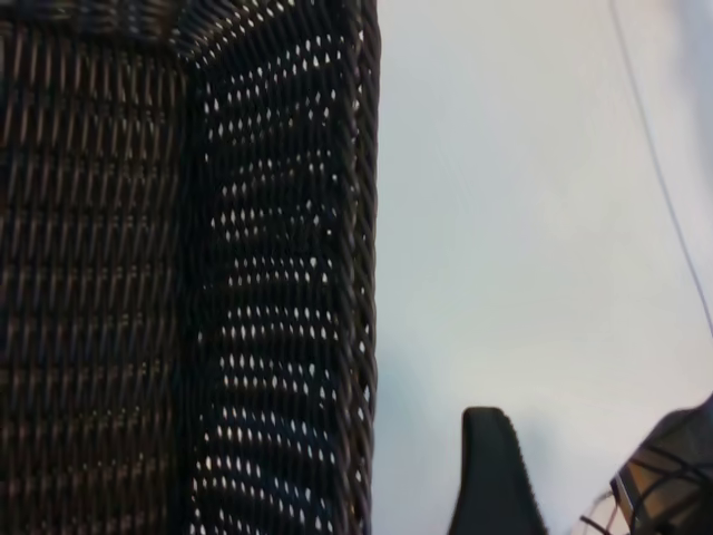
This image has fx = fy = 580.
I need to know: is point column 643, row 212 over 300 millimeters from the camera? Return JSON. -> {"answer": true}
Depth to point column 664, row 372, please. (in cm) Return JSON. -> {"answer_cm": 60.3}
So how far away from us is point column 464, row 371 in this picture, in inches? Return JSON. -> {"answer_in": 17.2}
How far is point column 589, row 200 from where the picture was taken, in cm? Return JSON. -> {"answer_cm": 51.3}
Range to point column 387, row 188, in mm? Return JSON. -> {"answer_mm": 382}
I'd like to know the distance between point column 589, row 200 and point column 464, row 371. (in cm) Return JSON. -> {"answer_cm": 19.9}
